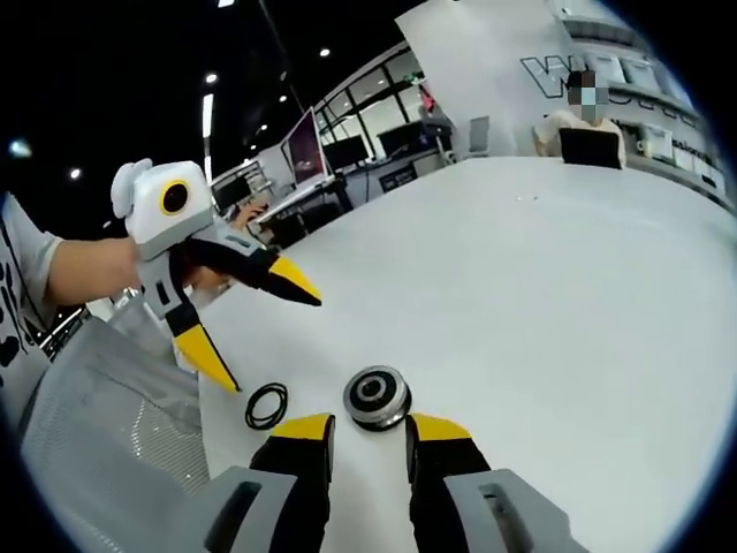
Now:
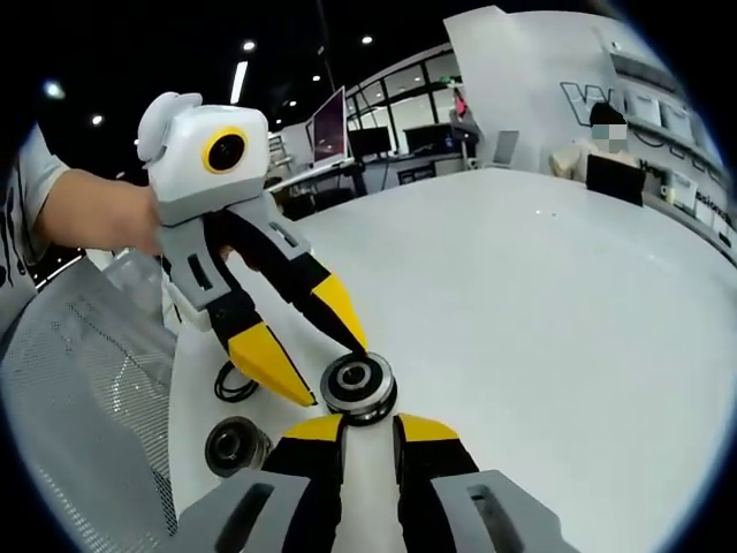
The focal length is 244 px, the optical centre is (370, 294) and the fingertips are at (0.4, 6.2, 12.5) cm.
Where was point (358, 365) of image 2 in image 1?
[374, 379]
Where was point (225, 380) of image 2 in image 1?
[254, 410]
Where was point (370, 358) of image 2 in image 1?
[383, 371]
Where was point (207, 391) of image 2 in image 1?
[239, 423]
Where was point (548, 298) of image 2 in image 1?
[539, 283]
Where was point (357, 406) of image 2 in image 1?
[376, 414]
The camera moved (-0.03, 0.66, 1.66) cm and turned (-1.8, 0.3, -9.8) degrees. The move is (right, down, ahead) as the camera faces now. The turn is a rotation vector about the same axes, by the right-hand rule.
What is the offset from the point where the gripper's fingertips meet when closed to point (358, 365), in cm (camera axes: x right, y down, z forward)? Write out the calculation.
Match in image 1: (374, 379)
Lens distortion: small
Corrected for the turn = (374, 379) rotated by (1.8, -0.3, 9.8) degrees = (359, 370)
Shift in y = 370 - 365 = 5 px, too small to triangulate
Depth by eye ≈ 13.3 cm
Right of the camera = (x - centre x) × depth / focal length = (358 - 370) × 13.3 / 244 = -0.7 cm
Down from the camera = (y - centre y) × depth / focal length = (365 - 294) × 13.3 / 244 = 3.9 cm
Offset = (right, down, depth) - fingertips = (-0.7, 3.9, 13.3) - (0.4, 6.2, 12.5) = (-1.1, -2.3, 0.8) cm
Would the fingertips close on that exact spot? no
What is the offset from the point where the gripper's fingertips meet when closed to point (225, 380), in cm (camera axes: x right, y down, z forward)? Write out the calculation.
Match in image 1: (254, 410)
Lens distortion: too large to triangulate
Depth by eye ≈ 16.6 cm
Right of the camera ≈ -11.9 cm
Down from the camera ≈ 7.1 cm
Offset = (right, down, depth) - fingertips = (-11.9, 7.1, 16.6) - (0.4, 6.2, 12.5) = (-12.3, 0.9, 4.1) cm
Would the fingertips close on that exact spot? no
